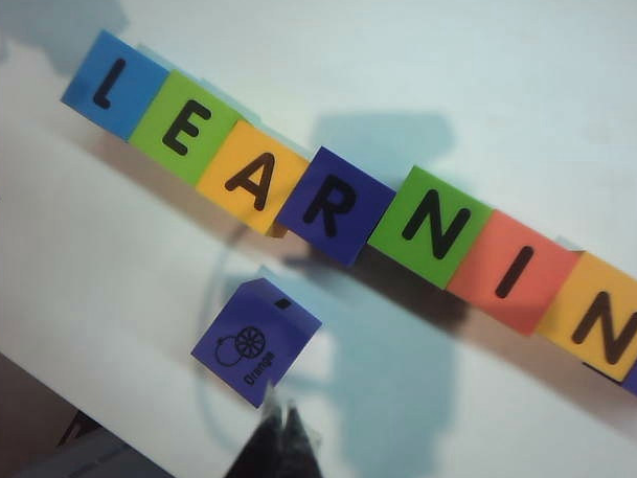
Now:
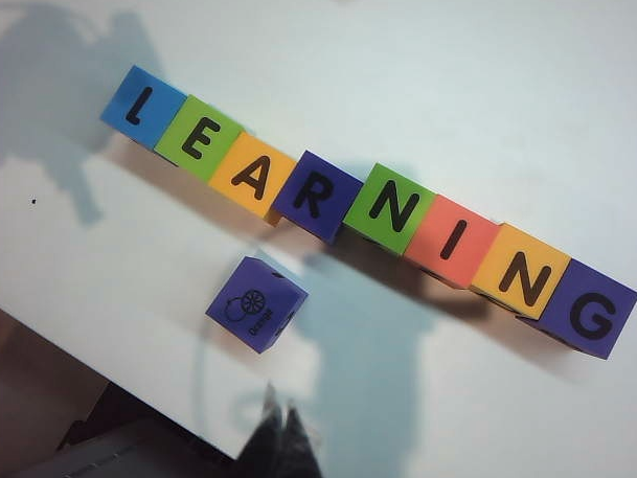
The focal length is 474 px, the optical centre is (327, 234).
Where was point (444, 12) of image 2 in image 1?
out of view
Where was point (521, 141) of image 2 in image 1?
[602, 136]
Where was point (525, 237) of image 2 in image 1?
[612, 273]
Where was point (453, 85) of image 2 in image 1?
[515, 59]
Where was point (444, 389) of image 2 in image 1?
[487, 447]
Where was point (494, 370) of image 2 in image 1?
[551, 428]
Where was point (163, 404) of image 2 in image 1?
[146, 445]
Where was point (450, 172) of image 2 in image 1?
[506, 173]
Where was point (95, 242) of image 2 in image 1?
[66, 248]
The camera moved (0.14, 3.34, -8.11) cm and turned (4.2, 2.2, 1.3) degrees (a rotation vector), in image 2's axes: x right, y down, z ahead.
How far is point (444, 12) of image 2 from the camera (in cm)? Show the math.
Match in image 1: out of view, so can't triangulate
Depth ≈ 41.3 cm
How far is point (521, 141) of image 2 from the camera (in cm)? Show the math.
Match in image 1: (602, 136)
Lens distortion: small
Corrected for the turn = (602, 136) rotated by (-4.2, -2.2, -1.3) degrees = (573, 168)
Parallax in x = 573 - 521 = 52 px
Pixels from centre = 573 - 327 = 246 px
Depth = (focal length · move right - pixels from centre · move ahead) / parallax = (474 · 0.14 - 246 · (-8.11)) / 52 = (66.36 - (-1995.06)) / 52 = 2061.42 / 52 = 39.6 cm
